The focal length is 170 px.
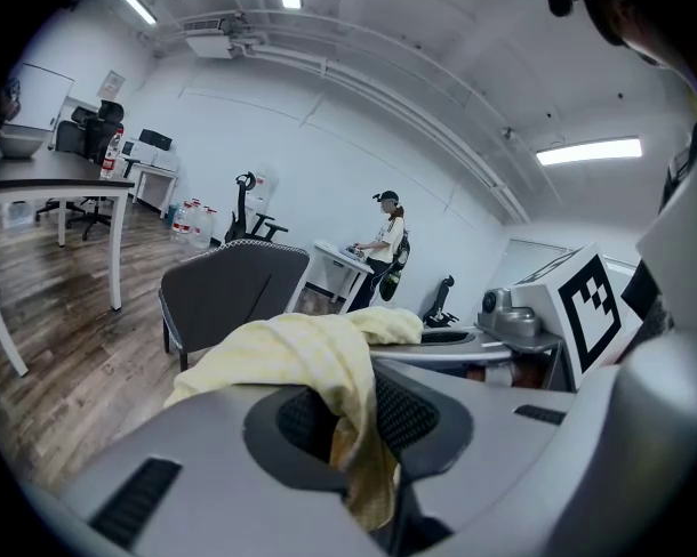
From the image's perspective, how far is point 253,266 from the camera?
38.0 cm

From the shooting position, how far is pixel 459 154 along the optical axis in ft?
5.849

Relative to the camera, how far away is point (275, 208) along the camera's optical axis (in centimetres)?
212.0

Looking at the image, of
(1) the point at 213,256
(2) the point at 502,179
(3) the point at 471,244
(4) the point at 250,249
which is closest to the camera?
(1) the point at 213,256

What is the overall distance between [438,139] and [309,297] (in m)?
2.741

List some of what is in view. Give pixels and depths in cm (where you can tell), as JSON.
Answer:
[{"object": "cloth", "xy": [313, 355]}, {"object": "chair", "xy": [229, 289], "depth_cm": 36.8}]

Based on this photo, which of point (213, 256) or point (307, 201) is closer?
point (213, 256)

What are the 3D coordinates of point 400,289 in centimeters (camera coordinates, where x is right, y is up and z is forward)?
(81.0, -17.0, 261.7)

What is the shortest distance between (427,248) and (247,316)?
260.3 centimetres

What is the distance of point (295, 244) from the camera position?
226.9 cm

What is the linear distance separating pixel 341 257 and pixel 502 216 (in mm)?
3379

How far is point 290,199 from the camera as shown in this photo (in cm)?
211.3

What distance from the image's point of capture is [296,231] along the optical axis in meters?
2.227

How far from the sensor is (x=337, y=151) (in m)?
2.019

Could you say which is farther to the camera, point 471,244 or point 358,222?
point 471,244

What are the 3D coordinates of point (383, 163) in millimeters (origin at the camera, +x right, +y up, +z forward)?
(482, 1612, 2126)

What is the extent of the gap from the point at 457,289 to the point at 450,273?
0.365 meters

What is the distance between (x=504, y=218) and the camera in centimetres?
258.5
